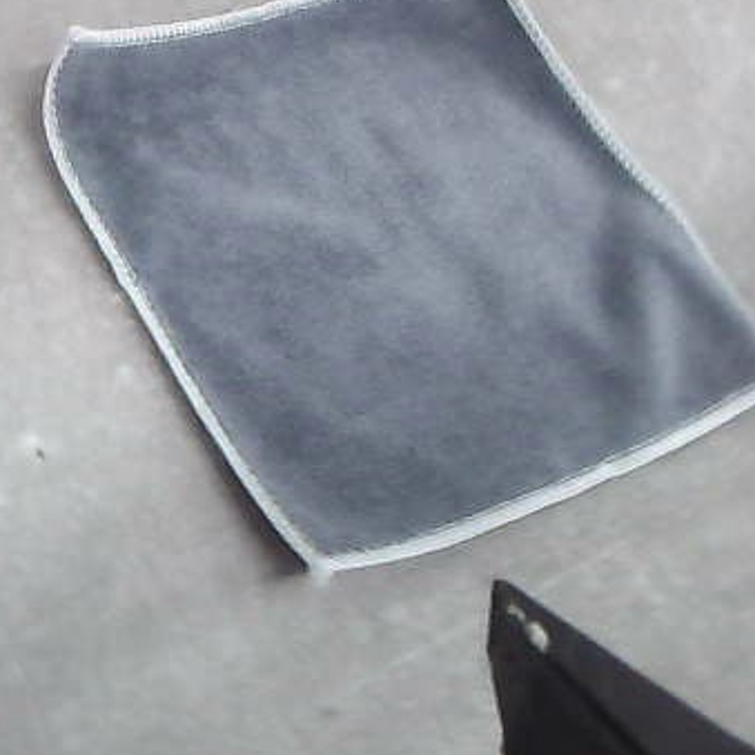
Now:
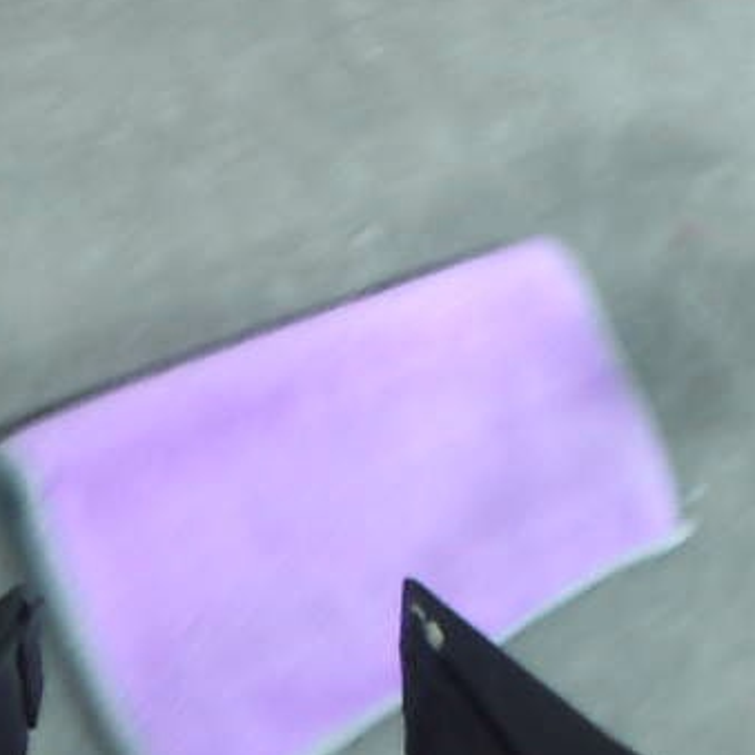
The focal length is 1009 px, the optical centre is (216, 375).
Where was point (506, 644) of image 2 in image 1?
[643, 506]
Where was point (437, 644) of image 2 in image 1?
on the gripper
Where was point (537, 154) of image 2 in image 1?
[651, 104]
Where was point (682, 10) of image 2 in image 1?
out of view
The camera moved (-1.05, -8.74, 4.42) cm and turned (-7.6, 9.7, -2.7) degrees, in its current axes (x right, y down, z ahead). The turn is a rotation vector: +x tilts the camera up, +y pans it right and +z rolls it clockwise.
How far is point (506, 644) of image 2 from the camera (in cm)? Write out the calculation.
In image 1: (643, 506)
Lens distortion: small
With the camera's turn undone = (643, 506) rotated by (7.6, -9.7, 2.7) degrees = (447, 383)
Parallax in y = 383 - 644 = -261 px
Pixels from centre = 383 - 375 = 8 px
Depth = (focal length * move down - pixels from centre * move ahead) / parallax = (1009 * (-8.74) - 8 * 4.42) / (-261) = (-8818.66 - 35.36) / (-261) = -8854.02 / (-261) = 33.9 cm
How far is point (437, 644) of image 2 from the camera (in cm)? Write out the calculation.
In image 1: it moves with the camera, so can't triangulate
Depth by eye ~ 10.9 cm
